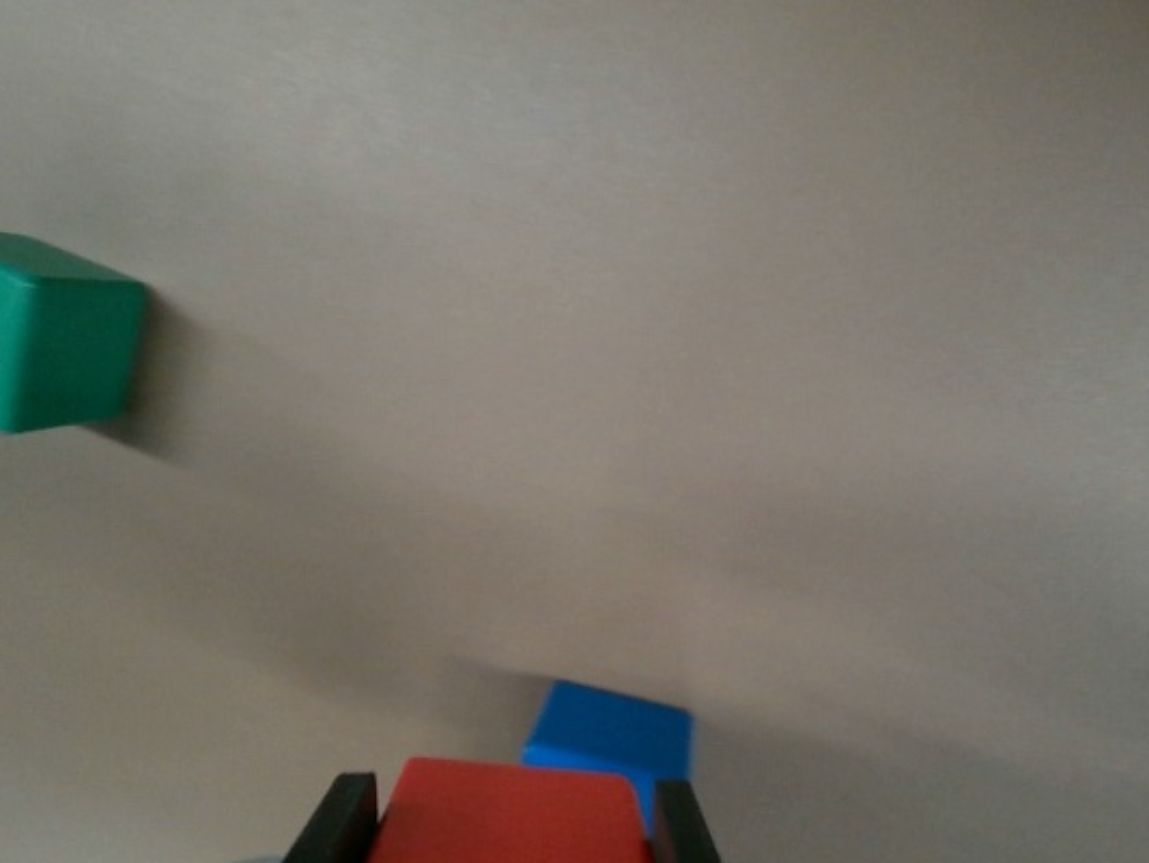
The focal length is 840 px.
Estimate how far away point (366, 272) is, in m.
0.266
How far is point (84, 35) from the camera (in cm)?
26.3
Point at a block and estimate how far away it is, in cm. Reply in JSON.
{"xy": [13, 332], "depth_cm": 23.9}
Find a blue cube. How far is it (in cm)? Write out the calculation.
Pixel: (592, 730)
Edges: (544, 705), (681, 778)
Size in the image = √((681 − 544)² + (778 − 705)²) = 155 px
True size ≈ 5.0 cm
Distance from the camera = focal length × true size ÷ size in the image = 840 × 5.0 ÷ 155 = 27.1 cm
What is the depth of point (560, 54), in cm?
24.3
